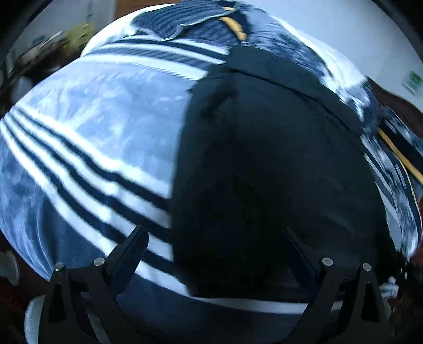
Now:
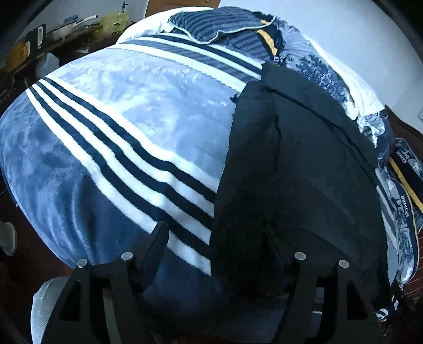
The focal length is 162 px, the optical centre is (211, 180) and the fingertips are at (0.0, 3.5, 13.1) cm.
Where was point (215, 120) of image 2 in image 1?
[167, 116]
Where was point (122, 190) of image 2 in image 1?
[76, 209]
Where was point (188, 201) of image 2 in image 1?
[133, 212]
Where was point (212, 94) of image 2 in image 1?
[167, 90]
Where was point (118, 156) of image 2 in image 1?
[71, 175]
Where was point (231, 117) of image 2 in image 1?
[185, 109]
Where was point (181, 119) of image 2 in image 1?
[130, 123]
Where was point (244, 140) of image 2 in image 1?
[198, 131]
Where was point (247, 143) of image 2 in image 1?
[201, 133]
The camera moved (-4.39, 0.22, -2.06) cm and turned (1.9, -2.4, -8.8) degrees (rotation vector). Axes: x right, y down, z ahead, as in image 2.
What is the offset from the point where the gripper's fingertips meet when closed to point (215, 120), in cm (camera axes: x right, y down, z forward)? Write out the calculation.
Same point in image 1: (167, 116)
Lens distortion: too large to triangulate
Depth ≈ 22.5 cm
Right of the camera ≈ 0.7 cm
Down from the camera ≈ -8.9 cm
From the fingertips = (right, down, depth) − fingertips = (0.7, -8.9, 22.5) − (0.0, 3.5, 13.1) = (0.7, -12.4, 9.4) cm
Between the fingers? no
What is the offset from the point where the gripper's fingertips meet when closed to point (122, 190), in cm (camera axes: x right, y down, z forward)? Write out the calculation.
Same point in image 1: (76, 209)
Lens distortion: too large to triangulate
Depth ≈ 13.9 cm
Right of the camera ≈ -8.5 cm
Down from the camera ≈ 1.0 cm
From the fingertips = (right, down, depth) − fingertips = (-8.5, 1.0, 13.9) − (0.0, 3.5, 13.1) = (-8.5, -2.5, 0.8) cm
Between the fingers? no
